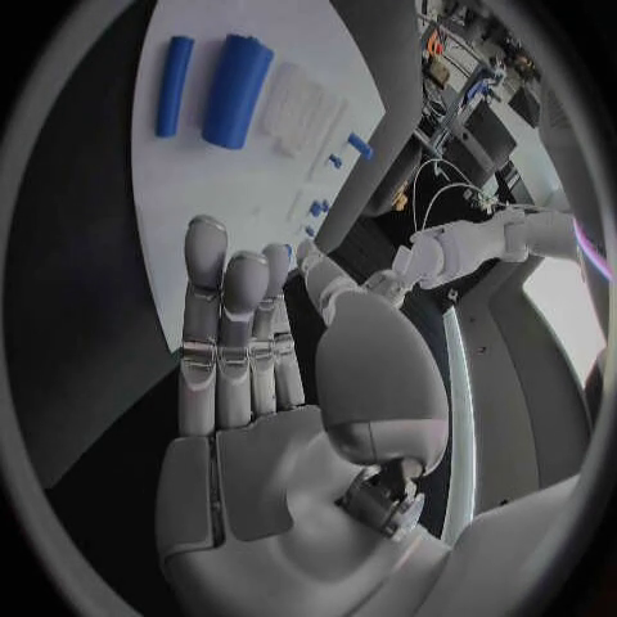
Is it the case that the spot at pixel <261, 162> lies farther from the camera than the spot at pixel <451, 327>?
no

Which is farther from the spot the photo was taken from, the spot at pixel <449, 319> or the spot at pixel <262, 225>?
spot at pixel <449, 319>

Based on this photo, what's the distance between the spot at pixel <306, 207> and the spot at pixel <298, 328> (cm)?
69.6

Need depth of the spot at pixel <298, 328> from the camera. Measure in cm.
94.8

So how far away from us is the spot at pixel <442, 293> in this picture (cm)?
238.3

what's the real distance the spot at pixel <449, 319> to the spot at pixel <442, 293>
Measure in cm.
37.5

